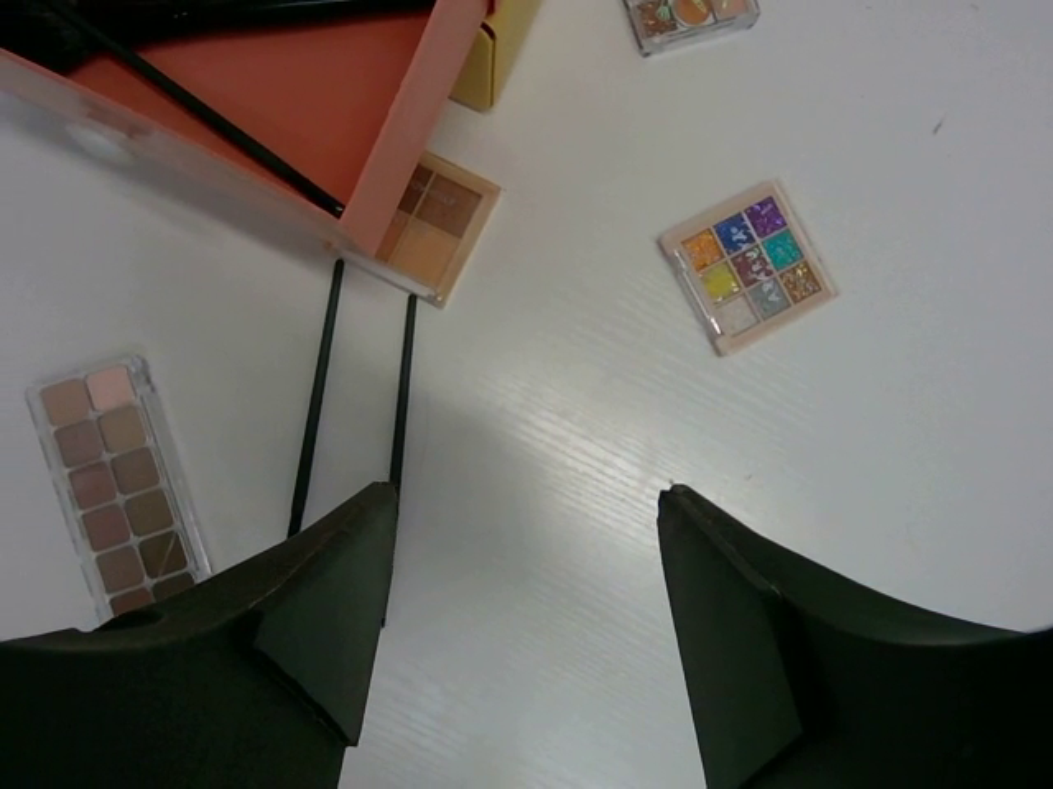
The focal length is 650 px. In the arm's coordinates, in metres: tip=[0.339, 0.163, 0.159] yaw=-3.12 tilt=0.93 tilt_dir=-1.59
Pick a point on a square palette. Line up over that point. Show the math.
Square palette: pixel (747, 267)
Going straight down, the gripper lands at: (508, 473)
Gap right in the picture ≈ 0.124 m
Gap up in the picture ≈ 0.106 m
Picture right, in the arm's axes = (cos(yaw), sin(yaw)) = (cos(-3.12), sin(-3.12)) = (-1.000, -0.022)
Picture up, in the arm's axes = (-sin(yaw), cos(yaw)) = (0.022, -1.000)
Move = gap right * picture right + gap up * picture up = 0.124 * (-1.000, -0.022) + 0.106 * (0.022, -1.000) = (-0.122, -0.109) m
New position = tip + move = (0.339, 0.163) + (-0.122, -0.109) = (0.217, 0.054) m
Length of the move = sqrt((-0.122)^2 + (-0.109)^2) = 0.164 m
Lined up before the move (within 0.02 m)? 0.164 >= 0.02, so no
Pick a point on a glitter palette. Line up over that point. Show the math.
Glitter palette: pixel (663, 23)
Going straight down, the gripper lands at: (508, 473)
Gap right in the picture ≈ 0.081 m
Gap up in the picture ≈ 0.236 m
Picture right, in the arm's axes = (cos(yaw), sin(yaw)) = (cos(-3.12), sin(-3.12)) = (-1.000, -0.022)
Picture up, in the arm's axes = (-sin(yaw), cos(yaw)) = (0.022, -1.000)
Move = gap right * picture right + gap up * picture up = 0.081 * (-1.000, -0.022) + 0.236 * (0.022, -1.000) = (-0.076, -0.238) m
New position = tip + move = (0.339, 0.163) + (-0.076, -0.238) = (0.263, -0.075) m
Length of the move = sqrt((-0.076)^2 + (-0.238)^2) = 0.250 m
Lined up before the move (within 0.02 m)? 0.250 >= 0.02, so no
